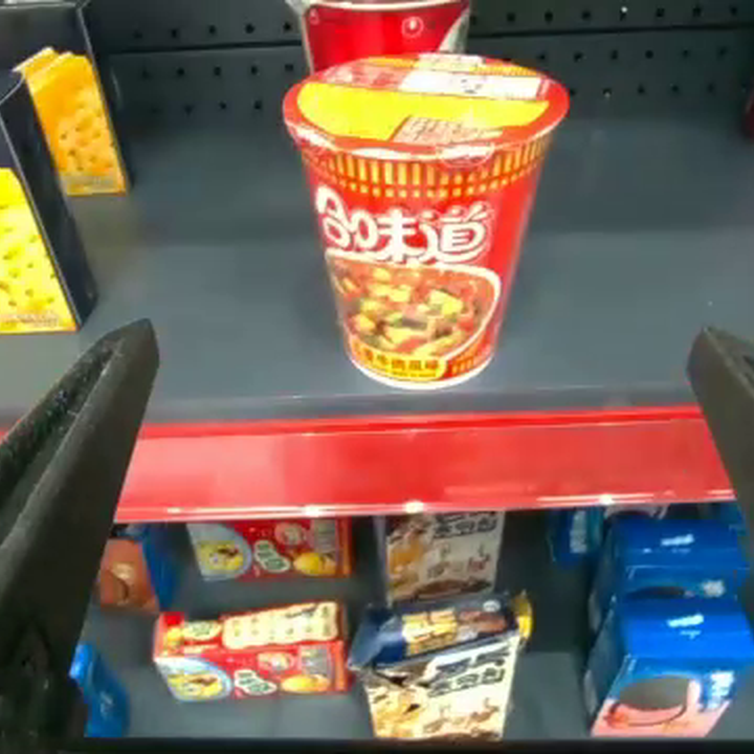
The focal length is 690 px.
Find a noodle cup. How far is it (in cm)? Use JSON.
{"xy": [424, 220], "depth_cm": 20.4}
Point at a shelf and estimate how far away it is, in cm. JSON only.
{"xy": [644, 315], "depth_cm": 28.5}
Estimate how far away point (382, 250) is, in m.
0.215
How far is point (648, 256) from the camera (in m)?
0.320
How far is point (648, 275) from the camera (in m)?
0.309
